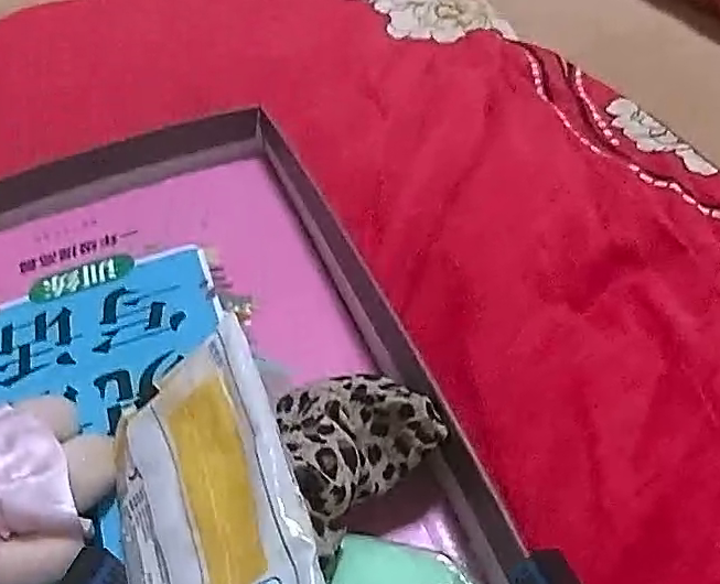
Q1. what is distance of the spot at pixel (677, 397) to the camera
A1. 22.3 cm

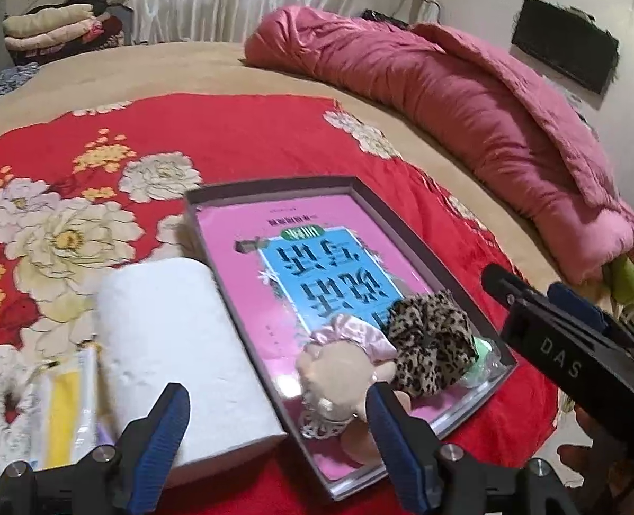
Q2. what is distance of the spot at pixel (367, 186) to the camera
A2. 41.1 cm

